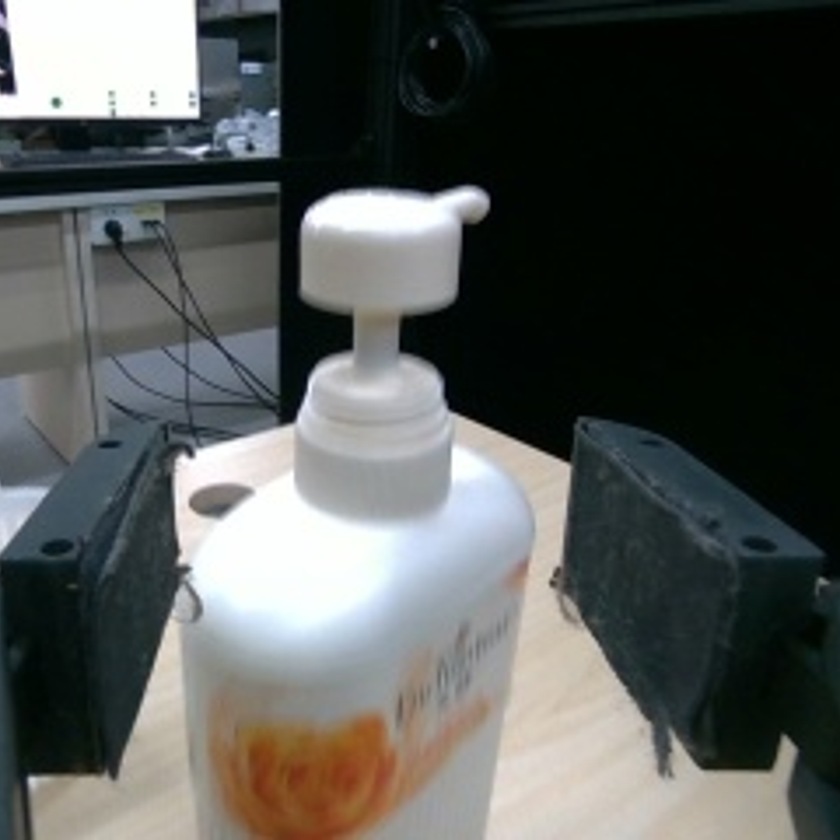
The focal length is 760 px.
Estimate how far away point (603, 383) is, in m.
1.29
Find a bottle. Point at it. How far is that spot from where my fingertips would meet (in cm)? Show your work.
Where the fingertips would meet: at (379, 471), depth ≈ 11.4 cm
Bottle: at (358, 572), depth ≈ 16.0 cm
Ahead = object depth - fingertip depth = 16.0 - 11.4 = 4.6 cm
Right of the fingertips ≈ 0.0 cm
Down from the fingertips ≈ 2.4 cm
Distance = sqrt(ahead^2 + right^2 + down^2) = sqrt(4.6^2 + 0.0^2 + 2.4^2) = 5.2 cm
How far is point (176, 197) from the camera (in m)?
1.71
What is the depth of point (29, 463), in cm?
195.2
